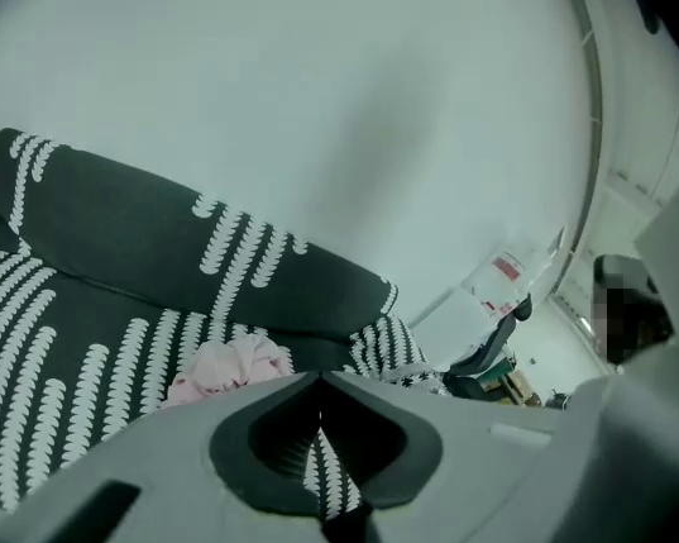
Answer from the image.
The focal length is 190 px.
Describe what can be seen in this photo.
A gripper with dark fingertips is in front of a black sofa with white leaf-like stripes, with a pink cloth on the seat, a pale wall behind, and a cluttered area with a dark chair off to the right.
How far is the point at (x=376, y=149) from where the picture was taken in inches? Format: JSON
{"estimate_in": 18}
Hey, which is nearer the camera, the point at (x=287, y=263) or the cloth seen at (x=224, y=371)? Format: JSON
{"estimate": "cloth seen at (x=224, y=371)"}
Given the point at (x=469, y=314) and the point at (x=244, y=161), return the one farther from the camera. Format: JSON
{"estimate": "point at (x=469, y=314)"}
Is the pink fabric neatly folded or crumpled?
It is crumpled in a loose heap.
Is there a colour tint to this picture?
Yes, the whole picture has a slight greenish tint.
